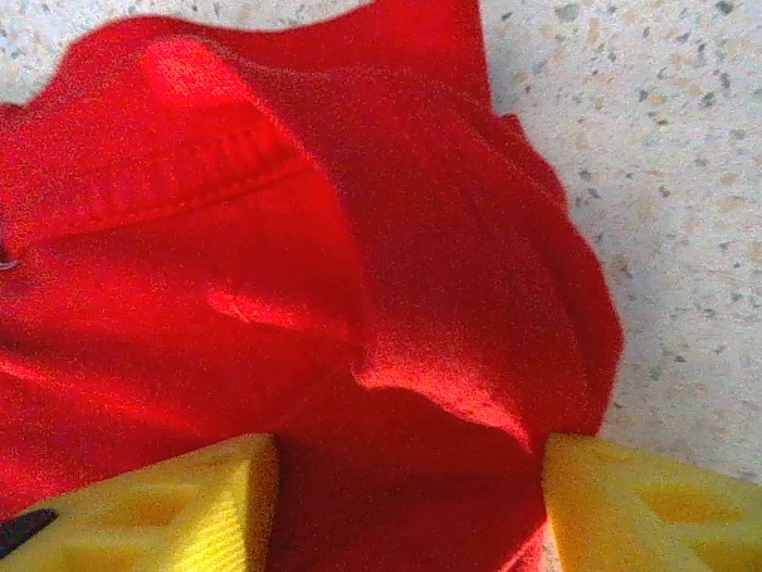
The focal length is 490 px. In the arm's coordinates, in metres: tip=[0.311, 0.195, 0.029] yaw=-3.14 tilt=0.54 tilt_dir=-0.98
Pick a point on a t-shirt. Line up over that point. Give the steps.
T-shirt: pixel (252, 220)
Spot straight below the gripper: (416, 452)
Offset right in the picture ~ -0.041 m
Offset up in the picture ~ 0.048 m
Picture right, in the arm's axes = (cos(yaw), sin(yaw)) = (cos(-3.14), sin(-3.14)) = (-1.000, -0.002)
Picture up, in the arm's axes = (-sin(yaw), cos(yaw)) = (0.002, -1.000)
Move = offset right * picture right + offset up * picture up = -0.041 * (-1.000, -0.002) + 0.048 * (0.002, -1.000) = (0.041, -0.048) m
Goal = tip + move = (0.311, 0.195) + (0.041, -0.048) = (0.352, 0.147) m
Length of the move = sqrt(0.041**2 + (-0.048)**2) = 0.063 m
Lined up already (within 0.02 m)? 0.063 >= 0.02, so no
